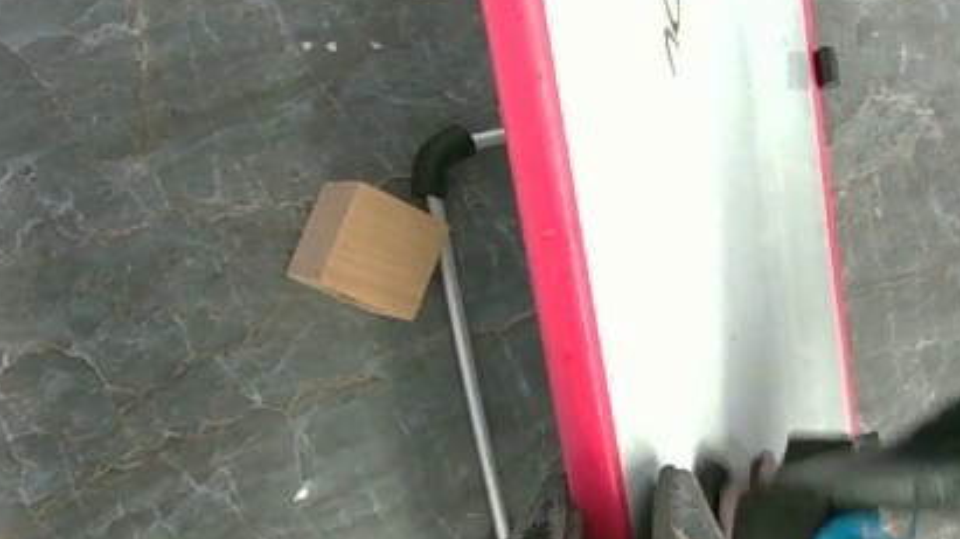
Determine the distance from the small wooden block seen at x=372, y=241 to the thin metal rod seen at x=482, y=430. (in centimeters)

About 8 centimetres

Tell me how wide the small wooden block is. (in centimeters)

About 4 centimetres

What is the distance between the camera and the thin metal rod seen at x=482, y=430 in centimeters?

About 33 centimetres

